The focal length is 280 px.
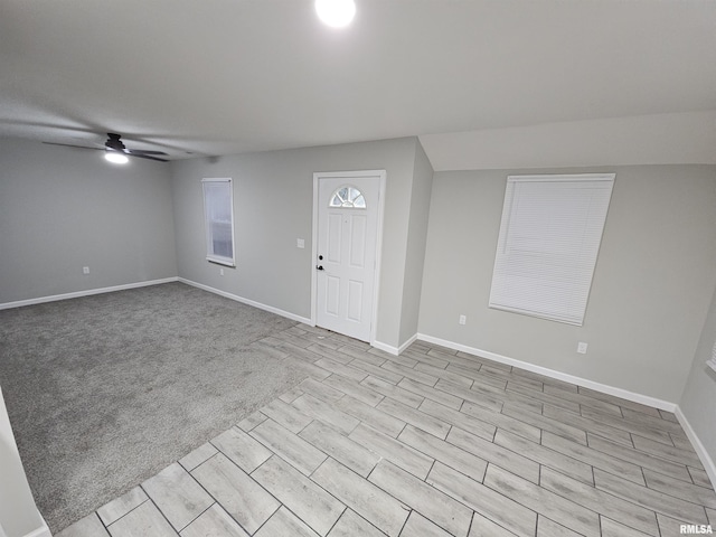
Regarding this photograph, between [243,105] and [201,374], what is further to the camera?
[201,374]

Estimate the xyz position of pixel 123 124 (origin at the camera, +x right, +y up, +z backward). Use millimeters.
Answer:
(-2493, 1529, -2988)

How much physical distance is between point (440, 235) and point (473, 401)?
1.88 m

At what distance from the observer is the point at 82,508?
5.07 ft

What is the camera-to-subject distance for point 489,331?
11.1 feet

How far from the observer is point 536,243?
9.86 ft

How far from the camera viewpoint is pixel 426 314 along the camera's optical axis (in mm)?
3764

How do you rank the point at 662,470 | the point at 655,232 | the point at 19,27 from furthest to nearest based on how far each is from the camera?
the point at 655,232
the point at 662,470
the point at 19,27

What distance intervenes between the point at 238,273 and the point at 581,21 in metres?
4.99

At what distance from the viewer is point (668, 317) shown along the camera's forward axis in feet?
8.34

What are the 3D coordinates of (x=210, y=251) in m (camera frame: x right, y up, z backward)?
(-2.82, 0.33, -5.38)

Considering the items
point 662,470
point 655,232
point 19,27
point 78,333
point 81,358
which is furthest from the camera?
point 78,333

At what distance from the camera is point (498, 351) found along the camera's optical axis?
3.36m

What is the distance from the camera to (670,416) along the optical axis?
8.39ft

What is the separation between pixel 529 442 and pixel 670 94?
2.54 meters

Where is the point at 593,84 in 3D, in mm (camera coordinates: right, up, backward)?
(1393, 1088, -1661)

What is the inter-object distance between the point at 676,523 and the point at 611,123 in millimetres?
2734

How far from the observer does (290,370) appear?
2965 millimetres

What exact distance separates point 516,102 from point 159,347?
4.30 m

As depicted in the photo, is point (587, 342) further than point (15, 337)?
No

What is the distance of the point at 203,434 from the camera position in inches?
82.7

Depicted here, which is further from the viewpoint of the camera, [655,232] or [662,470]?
[655,232]

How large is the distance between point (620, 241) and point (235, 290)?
5.34 metres
